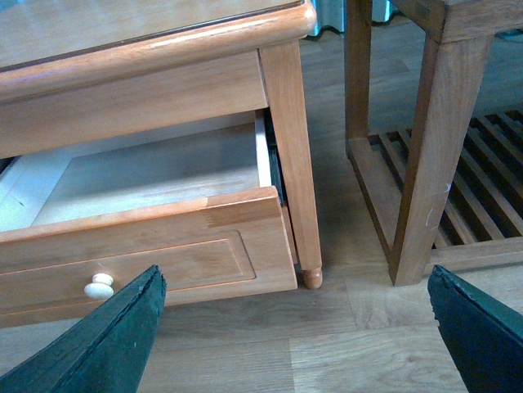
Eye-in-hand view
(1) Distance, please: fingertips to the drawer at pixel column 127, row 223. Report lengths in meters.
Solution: 0.203 metres
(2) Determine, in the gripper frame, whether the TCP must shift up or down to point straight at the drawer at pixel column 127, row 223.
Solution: down
